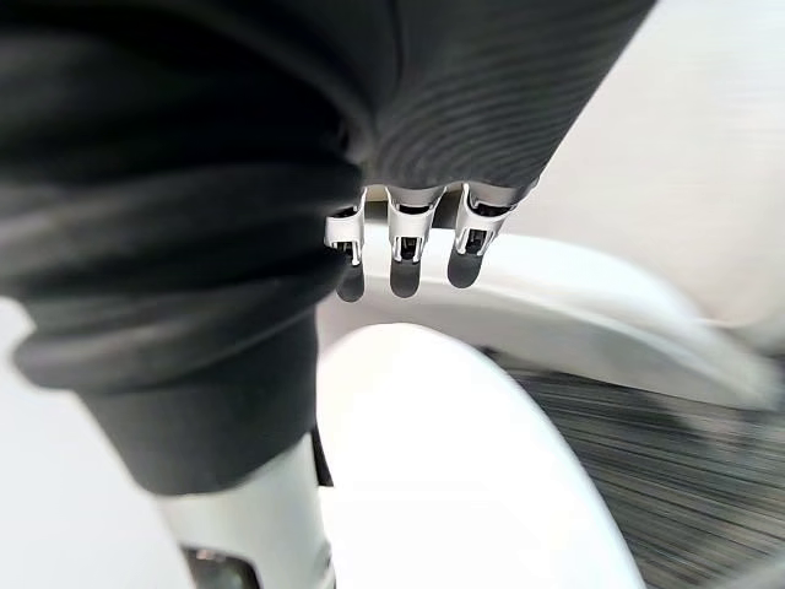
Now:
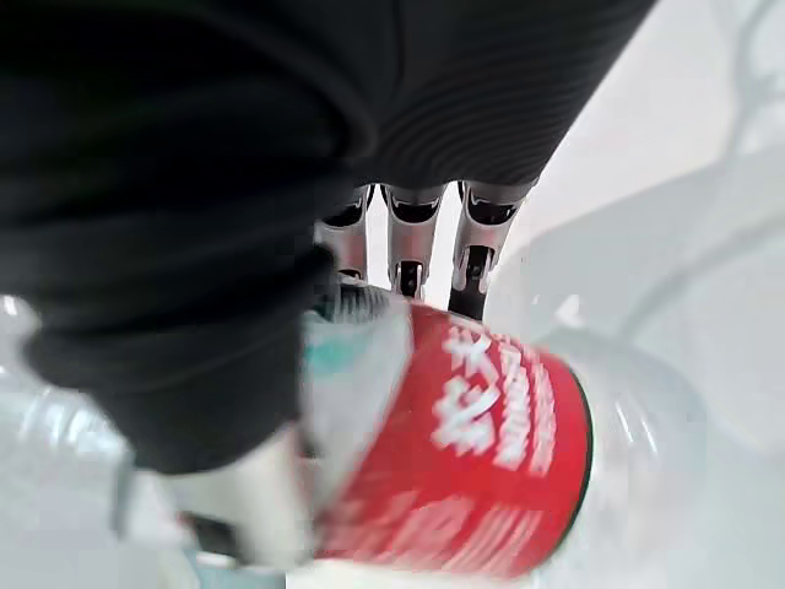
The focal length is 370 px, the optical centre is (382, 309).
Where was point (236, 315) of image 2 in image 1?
on the gripper
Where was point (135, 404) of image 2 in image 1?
on the gripper
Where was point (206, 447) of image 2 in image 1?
on the gripper
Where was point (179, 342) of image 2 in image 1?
on the gripper
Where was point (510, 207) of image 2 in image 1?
on the gripper
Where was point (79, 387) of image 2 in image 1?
on the gripper
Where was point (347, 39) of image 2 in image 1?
on the gripper
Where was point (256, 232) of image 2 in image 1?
on the gripper
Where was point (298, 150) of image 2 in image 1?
on the gripper
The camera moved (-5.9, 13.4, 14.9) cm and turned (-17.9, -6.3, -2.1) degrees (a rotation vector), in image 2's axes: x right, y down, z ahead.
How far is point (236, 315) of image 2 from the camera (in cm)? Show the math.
In image 1: it moves with the camera, so can't triangulate
Estimated depth ≈ 5.4 cm
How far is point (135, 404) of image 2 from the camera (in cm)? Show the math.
In image 1: it moves with the camera, so can't triangulate
Estimated depth ≈ 5.8 cm
